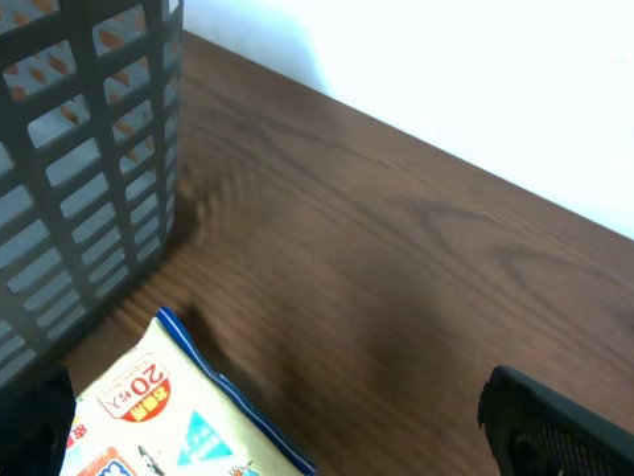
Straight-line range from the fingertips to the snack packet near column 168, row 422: 171 mm.
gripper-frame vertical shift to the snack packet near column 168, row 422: Down: 126 mm.
